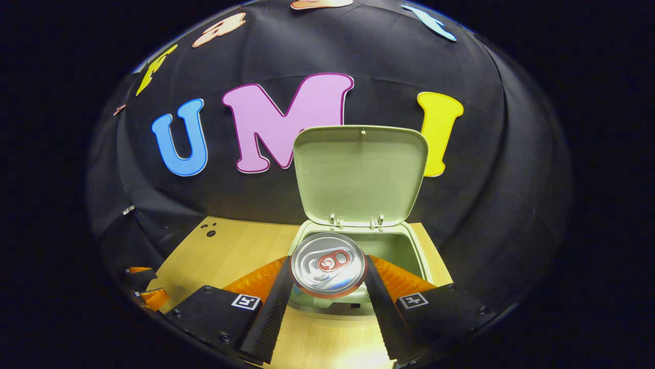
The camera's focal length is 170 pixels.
Is it the red pop can at (328, 264) or pixel (407, 285) that's farther from the camera?
The red pop can at (328, 264) is more distant.
What is the range offset of pixel (240, 207) behind pixel (349, 117), in m? Roughly is fine.
Pixel (240, 207) is 0.25 m farther back.
Depth-wise, pixel (221, 125) or pixel (420, 204): which comes first?
I'd say pixel (221, 125).
Say the depth of pixel (270, 144). (Unit: m) Roughly is fine.
Approximately 0.41 m.
How far back from the lens is pixel (318, 140), in m? Roughly is fine.
It's about 0.21 m away.
